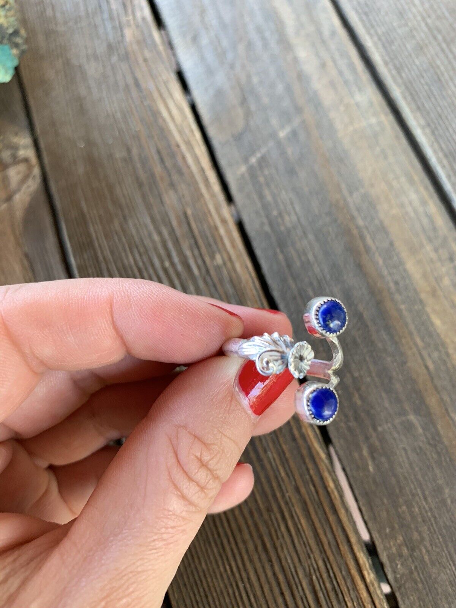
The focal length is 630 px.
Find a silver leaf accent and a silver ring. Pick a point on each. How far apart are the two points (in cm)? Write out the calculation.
Silver leaf accent: at (268, 352), depth ≈ 12.2 cm
Silver ring: at (303, 358), depth ≈ 12.4 cm
Gap across the image ≈ 0.7 cm
Depth gap = 12.4 - 12.2 = 0.2 cm
Straight-line distance = √(gap across the image² + depth gap²) = √(0.7² + 0.2²) = 0.7 cm
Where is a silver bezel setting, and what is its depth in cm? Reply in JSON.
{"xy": [305, 400], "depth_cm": 12.4}
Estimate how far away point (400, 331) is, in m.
0.164
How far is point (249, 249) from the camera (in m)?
0.174
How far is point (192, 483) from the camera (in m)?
0.125
